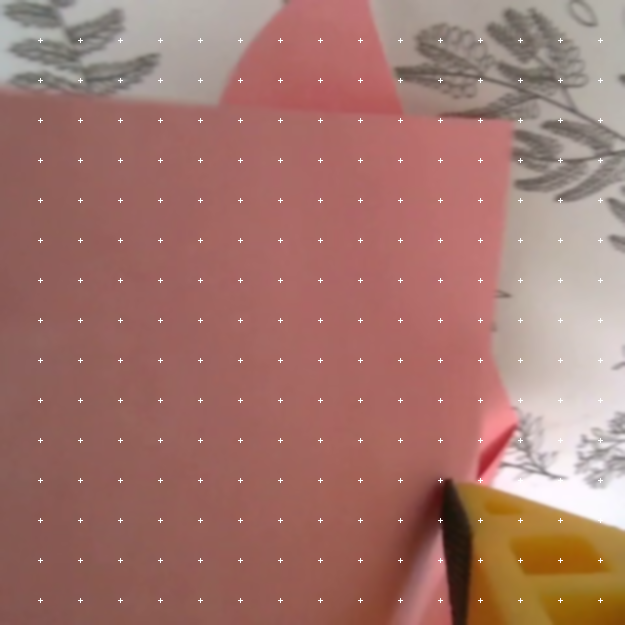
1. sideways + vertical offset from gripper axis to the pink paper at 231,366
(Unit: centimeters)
left 2.5 cm, up 3.3 cm
